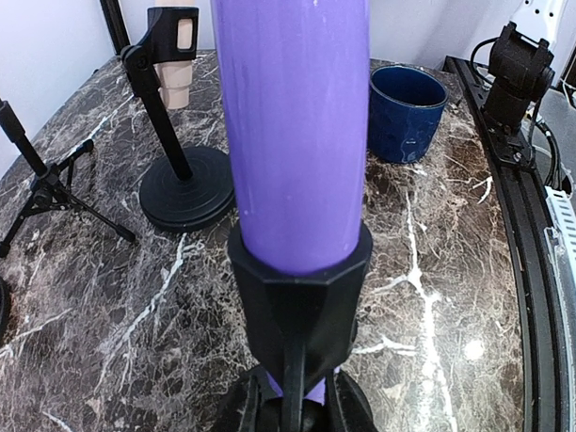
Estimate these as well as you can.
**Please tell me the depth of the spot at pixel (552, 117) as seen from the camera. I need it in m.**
Depth: 0.426 meters.

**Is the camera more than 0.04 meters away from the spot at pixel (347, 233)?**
yes

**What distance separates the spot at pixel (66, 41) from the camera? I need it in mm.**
I'd say 470 millimeters.

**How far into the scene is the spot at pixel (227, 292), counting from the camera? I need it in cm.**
26.9 centimeters from the camera.

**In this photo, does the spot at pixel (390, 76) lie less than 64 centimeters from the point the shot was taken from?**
yes

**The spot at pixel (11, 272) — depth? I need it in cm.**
Estimated at 27.6 centimeters.

